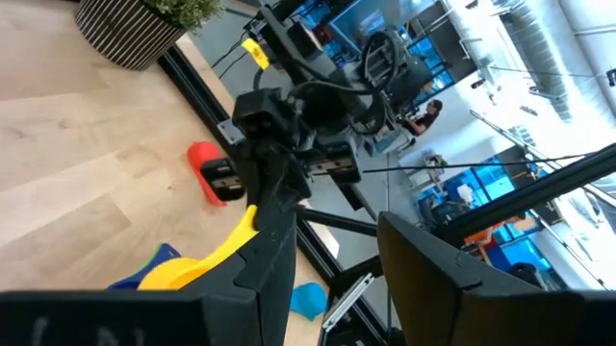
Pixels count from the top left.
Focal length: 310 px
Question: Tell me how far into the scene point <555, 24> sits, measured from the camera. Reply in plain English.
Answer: Point <555, 24> sits about 325 cm away.

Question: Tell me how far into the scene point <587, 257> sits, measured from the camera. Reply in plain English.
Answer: Point <587, 257> sits about 398 cm away.

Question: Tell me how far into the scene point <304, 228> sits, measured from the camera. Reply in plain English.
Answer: Point <304, 228> sits about 72 cm away.

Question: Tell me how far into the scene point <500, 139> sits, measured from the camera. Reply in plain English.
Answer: Point <500, 139> sits about 470 cm away.

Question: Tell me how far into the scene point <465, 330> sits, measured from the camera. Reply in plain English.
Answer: Point <465, 330> sits about 6 cm away.

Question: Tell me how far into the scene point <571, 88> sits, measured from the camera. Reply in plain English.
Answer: Point <571, 88> sits about 341 cm away.

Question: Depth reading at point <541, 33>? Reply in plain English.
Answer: Somewhere near 335 cm.

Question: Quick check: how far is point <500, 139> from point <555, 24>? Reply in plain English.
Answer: It comes to 181 cm.

